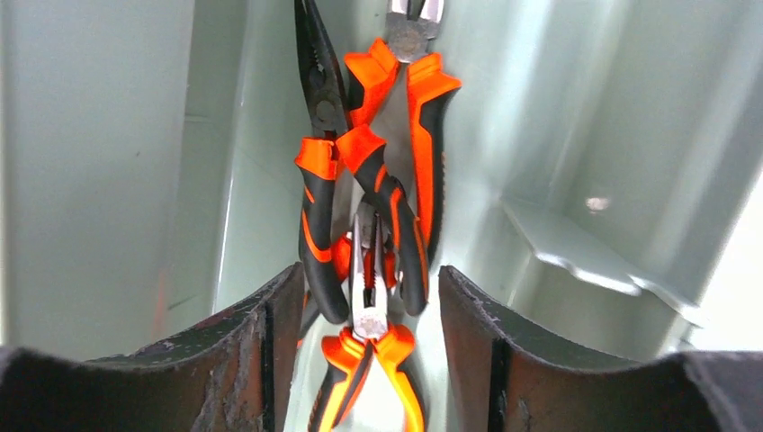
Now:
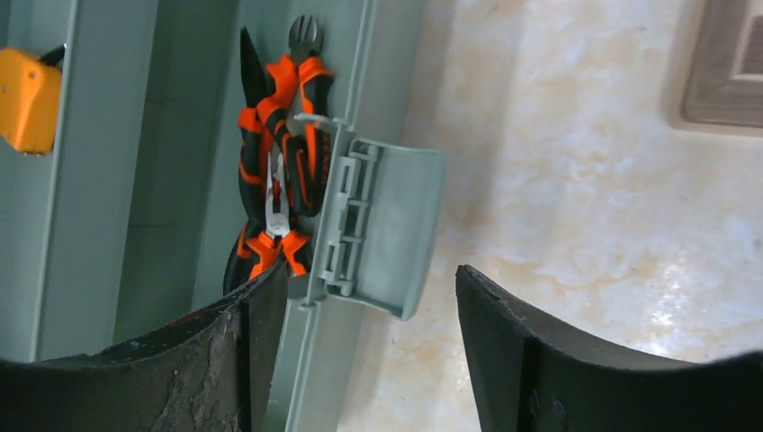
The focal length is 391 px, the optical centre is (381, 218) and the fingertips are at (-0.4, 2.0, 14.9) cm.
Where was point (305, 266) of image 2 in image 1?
[413, 389]
